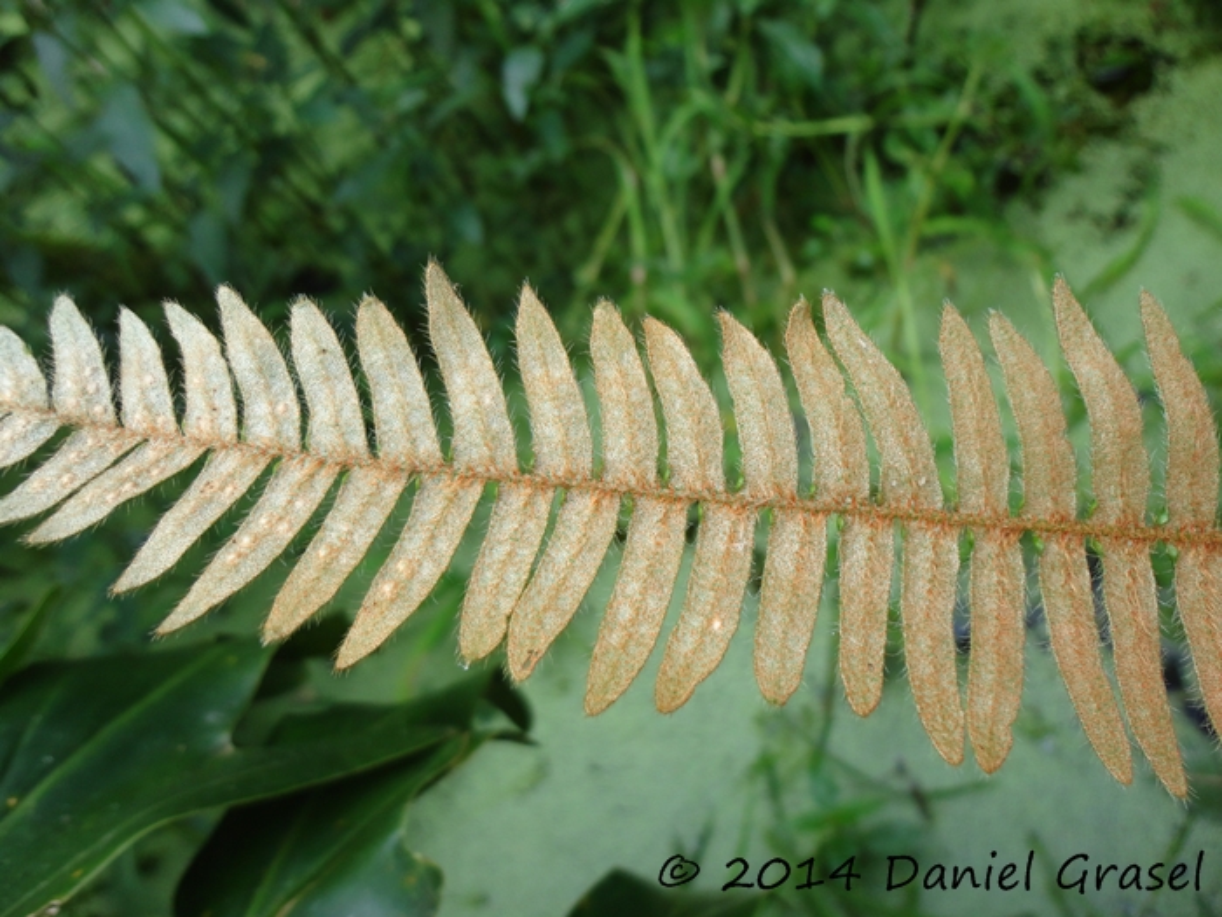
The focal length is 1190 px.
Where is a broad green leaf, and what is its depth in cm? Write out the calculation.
Location: (521, 77)
Endpoints: (514, 119), (528, 46)
Size in the image = √((528 − 514)² + (119 − 46)²) = 74 px
Physical size ≈ 4.0 cm
Depth = focal length × physical size / size in the image = 1190 × 4.0 / 74 = 64.3 cm
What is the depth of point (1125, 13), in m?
0.706
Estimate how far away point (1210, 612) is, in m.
0.372
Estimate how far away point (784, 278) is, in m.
0.747
